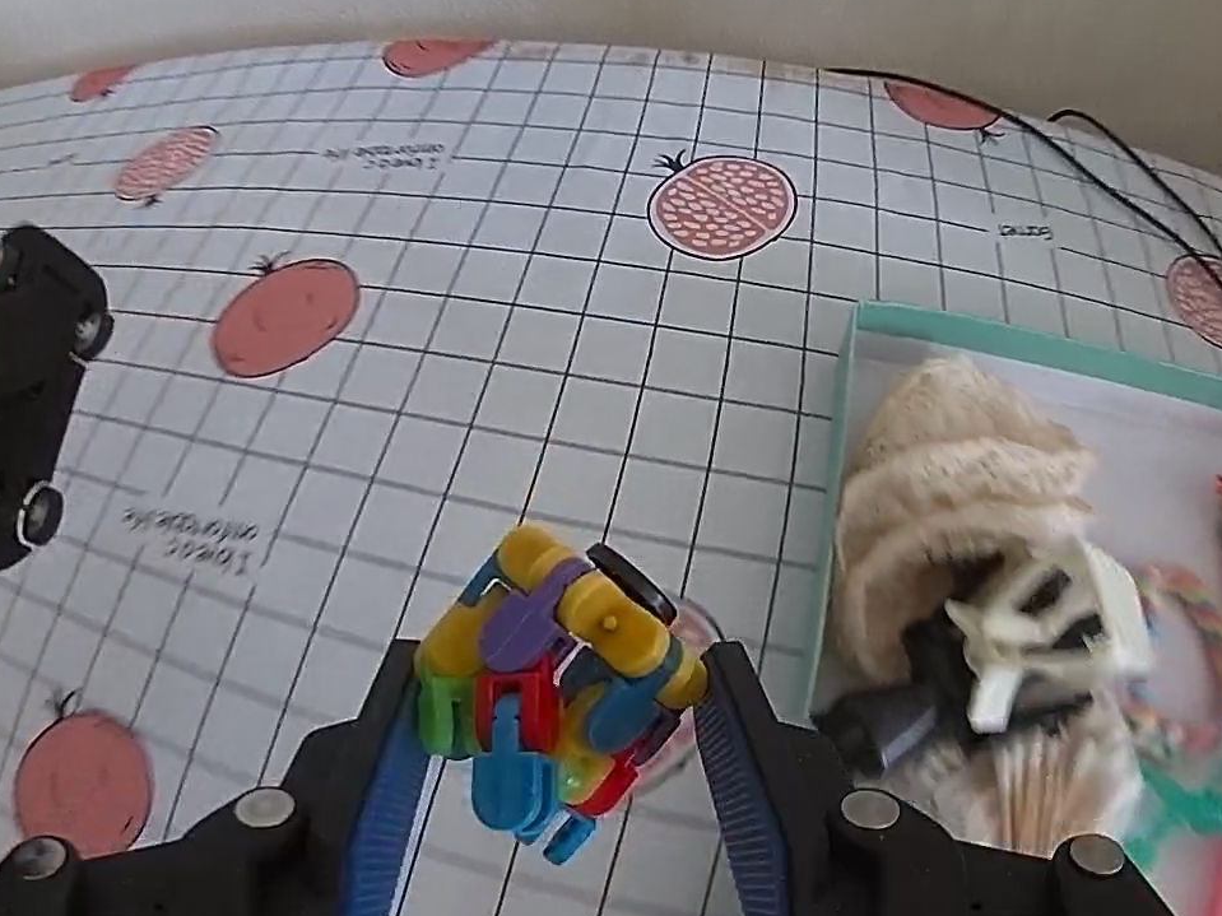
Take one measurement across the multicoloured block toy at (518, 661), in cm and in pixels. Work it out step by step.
Actual size ≈ 3.5 cm
Endpoints: (450, 607), (644, 763)
Apparent size = sqrt((644 - 450)^2 + (763 - 607)^2) = 249 px
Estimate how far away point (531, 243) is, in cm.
33.3
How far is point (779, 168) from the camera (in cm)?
34.2
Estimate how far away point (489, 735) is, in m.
0.096
